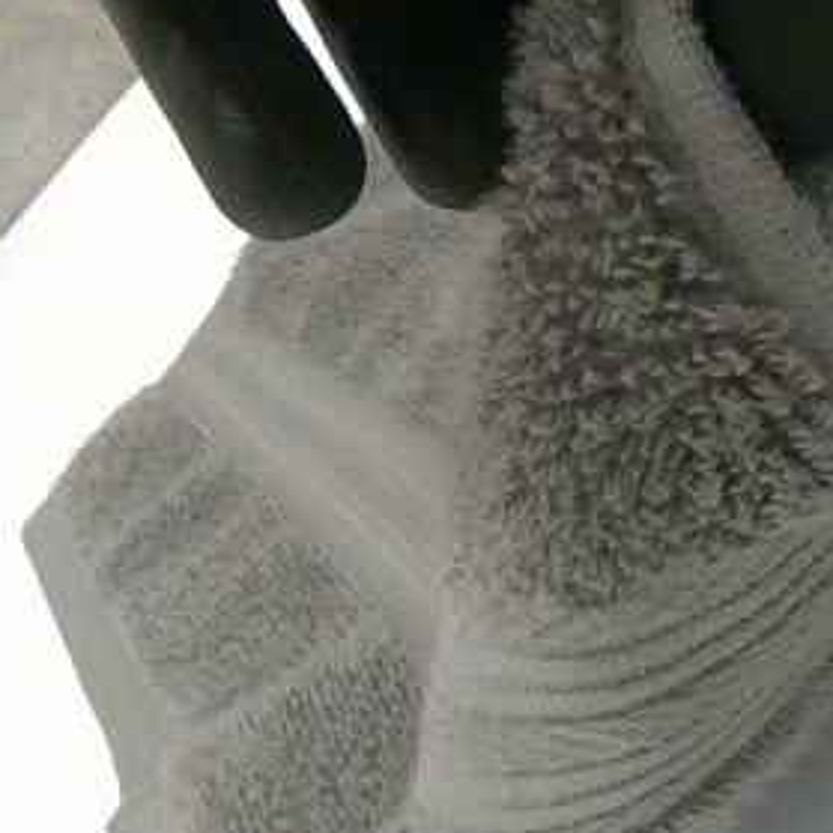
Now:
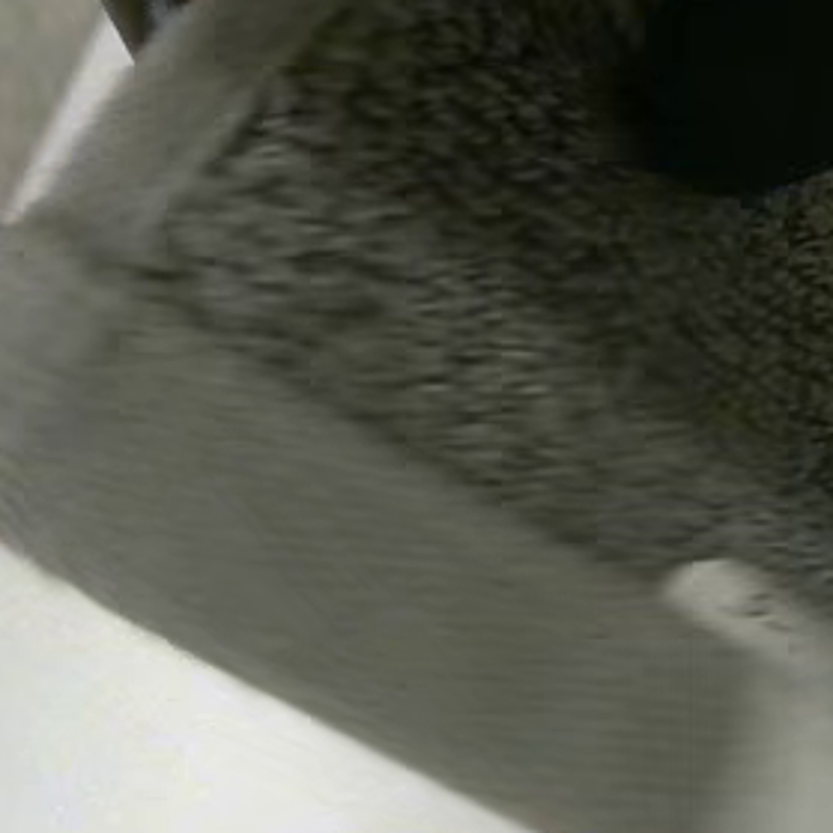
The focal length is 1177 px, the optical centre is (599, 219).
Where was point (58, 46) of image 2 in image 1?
out of view
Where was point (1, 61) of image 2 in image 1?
out of view
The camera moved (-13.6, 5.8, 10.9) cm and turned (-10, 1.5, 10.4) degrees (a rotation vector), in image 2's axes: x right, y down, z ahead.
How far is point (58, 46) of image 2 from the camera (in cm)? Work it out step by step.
Match in image 1: out of view, so can't triangulate
Estimated depth ≈ 61.2 cm
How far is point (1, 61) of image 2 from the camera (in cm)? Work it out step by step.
Match in image 1: out of view, so can't triangulate
Estimated depth ≈ 59.7 cm
